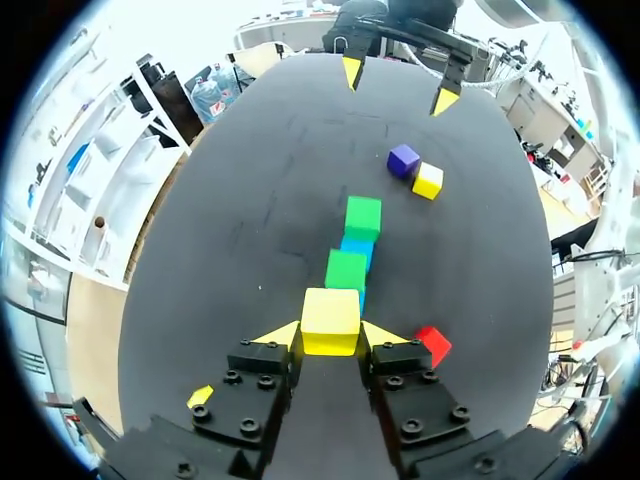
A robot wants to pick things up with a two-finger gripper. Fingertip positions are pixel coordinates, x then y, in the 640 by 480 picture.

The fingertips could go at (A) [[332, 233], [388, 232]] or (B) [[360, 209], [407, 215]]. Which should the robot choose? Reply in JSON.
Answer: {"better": "A", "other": "finger_hits_object"}

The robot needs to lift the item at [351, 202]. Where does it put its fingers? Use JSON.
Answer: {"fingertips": [[334, 227], [385, 232]]}

